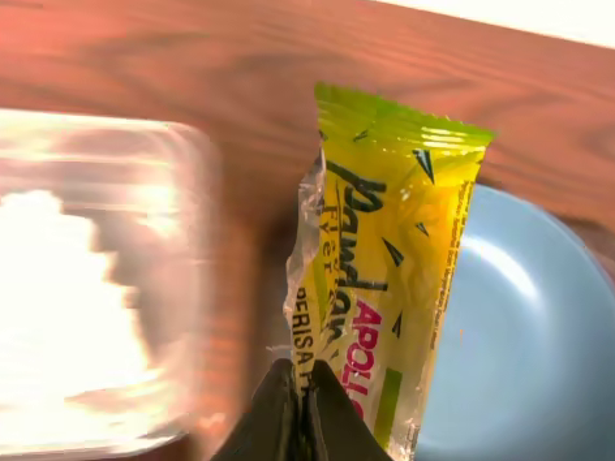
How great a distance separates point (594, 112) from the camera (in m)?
0.370

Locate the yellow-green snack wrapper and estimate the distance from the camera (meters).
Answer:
[391, 268], 0.090 meters

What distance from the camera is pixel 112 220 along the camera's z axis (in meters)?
0.265

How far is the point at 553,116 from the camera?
1.182ft

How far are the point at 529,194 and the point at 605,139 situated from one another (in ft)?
0.323

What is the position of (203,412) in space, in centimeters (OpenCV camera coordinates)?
(-6.2, 10.9, 25.1)

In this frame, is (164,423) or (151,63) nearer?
(164,423)

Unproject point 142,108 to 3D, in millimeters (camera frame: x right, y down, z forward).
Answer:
(-115, -85, 292)

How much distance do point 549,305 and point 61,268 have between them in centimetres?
31.7

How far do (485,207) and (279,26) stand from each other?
0.208m

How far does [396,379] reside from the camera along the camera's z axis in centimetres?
9.2

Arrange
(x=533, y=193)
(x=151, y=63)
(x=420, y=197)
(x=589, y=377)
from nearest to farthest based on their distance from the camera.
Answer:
(x=420, y=197) < (x=589, y=377) < (x=151, y=63) < (x=533, y=193)

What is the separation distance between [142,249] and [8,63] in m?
0.163

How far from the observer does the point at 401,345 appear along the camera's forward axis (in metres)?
0.091

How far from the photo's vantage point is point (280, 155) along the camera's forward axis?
30.3 cm

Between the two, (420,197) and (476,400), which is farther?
(476,400)

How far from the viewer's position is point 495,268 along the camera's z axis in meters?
0.300

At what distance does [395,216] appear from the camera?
0.088 m
